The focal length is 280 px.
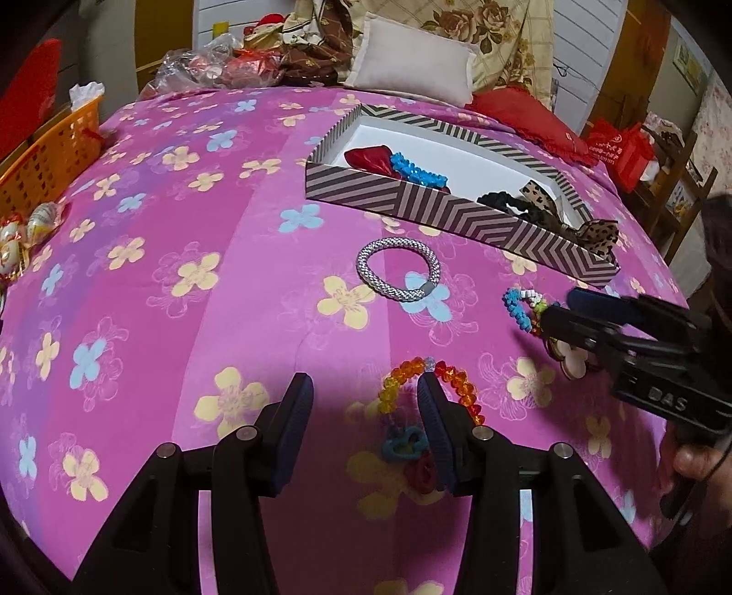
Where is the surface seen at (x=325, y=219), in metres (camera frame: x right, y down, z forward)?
(-0.032, -0.070, 0.216)

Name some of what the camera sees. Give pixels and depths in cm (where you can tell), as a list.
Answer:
- bed [183,220]: 19.8 cm
- multicolour bead bracelet [525,309]
- orange bead bracelet [461,385]
- striped box [438,208]: 21.1 cm

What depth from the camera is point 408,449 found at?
0.412ft

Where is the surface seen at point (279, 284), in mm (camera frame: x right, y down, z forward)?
(-55, -14, 174)

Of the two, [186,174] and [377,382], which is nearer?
[377,382]

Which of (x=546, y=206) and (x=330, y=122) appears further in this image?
(x=330, y=122)

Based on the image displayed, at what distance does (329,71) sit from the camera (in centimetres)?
61.9

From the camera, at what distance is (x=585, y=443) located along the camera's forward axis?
13.4 cm

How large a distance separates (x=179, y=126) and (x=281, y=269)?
1.374ft

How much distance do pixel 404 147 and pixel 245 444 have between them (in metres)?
0.36

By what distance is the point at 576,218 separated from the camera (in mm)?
288

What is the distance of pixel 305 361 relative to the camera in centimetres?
14.8

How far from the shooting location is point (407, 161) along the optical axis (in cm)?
23.8

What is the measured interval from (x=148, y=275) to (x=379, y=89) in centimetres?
82.7

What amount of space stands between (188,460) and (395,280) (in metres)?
0.16

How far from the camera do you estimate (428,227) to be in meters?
0.23

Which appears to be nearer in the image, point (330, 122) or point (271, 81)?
point (330, 122)

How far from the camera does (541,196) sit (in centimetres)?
26.9
